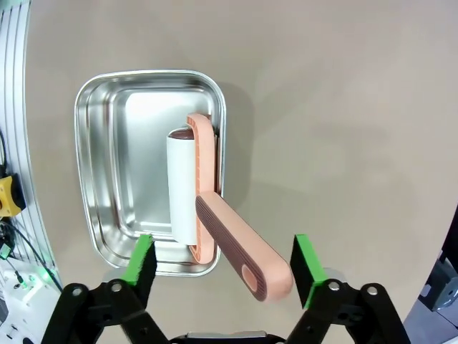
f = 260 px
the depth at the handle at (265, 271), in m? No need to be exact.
0.12m.
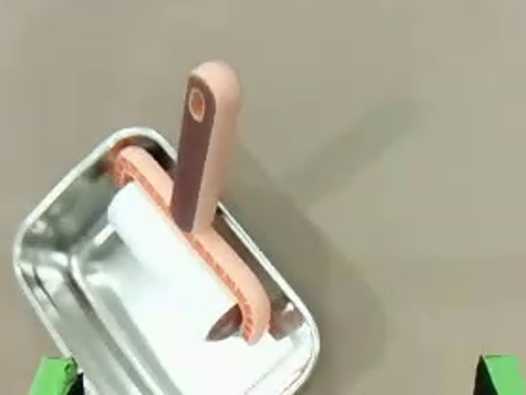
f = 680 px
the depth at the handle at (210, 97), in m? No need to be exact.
0.29m.
